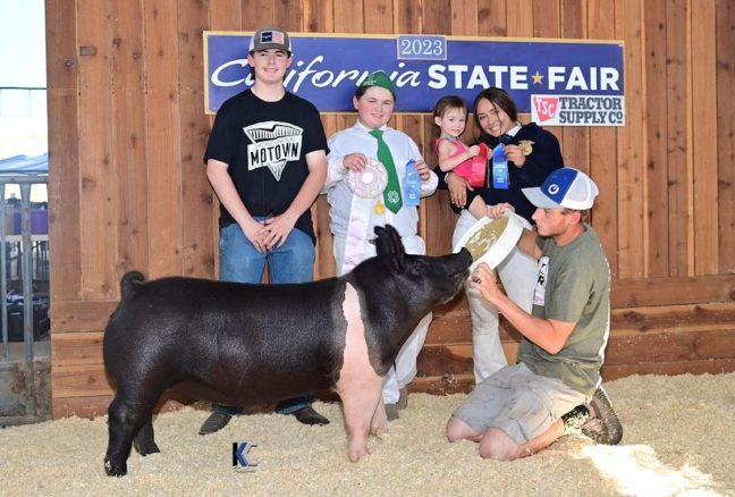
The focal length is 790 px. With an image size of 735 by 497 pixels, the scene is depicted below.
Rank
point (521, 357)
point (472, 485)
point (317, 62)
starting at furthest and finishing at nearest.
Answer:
1. point (317, 62)
2. point (521, 357)
3. point (472, 485)

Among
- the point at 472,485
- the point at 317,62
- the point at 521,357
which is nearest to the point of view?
the point at 472,485

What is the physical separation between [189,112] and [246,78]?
0.38 meters

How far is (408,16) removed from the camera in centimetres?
476

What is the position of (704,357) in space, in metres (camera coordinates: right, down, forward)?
(2.24, 0.73, 5.23)

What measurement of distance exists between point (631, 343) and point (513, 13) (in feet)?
7.32

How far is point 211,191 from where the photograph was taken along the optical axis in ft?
14.9

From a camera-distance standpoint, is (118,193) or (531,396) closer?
(531,396)

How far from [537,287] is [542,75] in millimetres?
1761

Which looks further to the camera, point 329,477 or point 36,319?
point 36,319

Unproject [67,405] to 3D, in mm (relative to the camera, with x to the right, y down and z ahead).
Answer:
(-1688, 884, 4438)

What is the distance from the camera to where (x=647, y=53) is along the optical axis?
5105 millimetres

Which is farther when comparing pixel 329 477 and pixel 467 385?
pixel 467 385

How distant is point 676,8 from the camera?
203 inches

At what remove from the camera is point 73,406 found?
445 cm

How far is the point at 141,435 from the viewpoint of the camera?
3.58 m

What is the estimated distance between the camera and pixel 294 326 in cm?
326

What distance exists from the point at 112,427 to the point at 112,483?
8.6 inches

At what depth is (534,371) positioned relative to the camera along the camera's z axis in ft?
12.2

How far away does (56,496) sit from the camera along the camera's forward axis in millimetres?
2998

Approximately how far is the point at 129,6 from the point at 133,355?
2.27m

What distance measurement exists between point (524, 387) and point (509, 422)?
214 millimetres

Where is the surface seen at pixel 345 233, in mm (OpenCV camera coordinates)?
(-120, -83, 4277)
